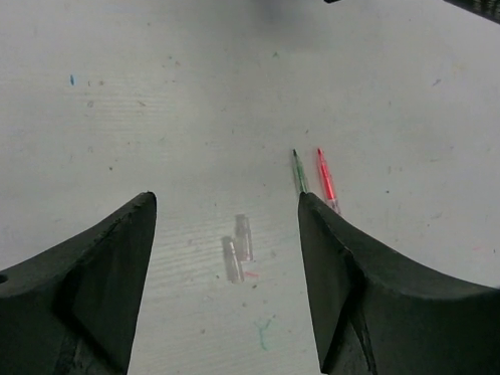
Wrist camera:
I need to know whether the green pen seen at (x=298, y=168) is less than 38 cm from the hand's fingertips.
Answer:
Yep
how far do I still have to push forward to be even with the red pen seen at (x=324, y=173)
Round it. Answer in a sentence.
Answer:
Moving straight along its axis, the tool tip reaches the level of the red pen seen at (x=324, y=173) after 12 cm.
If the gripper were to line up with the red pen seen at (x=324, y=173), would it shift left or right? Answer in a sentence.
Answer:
With respect to the fingers, the red pen seen at (x=324, y=173) is located on the right.
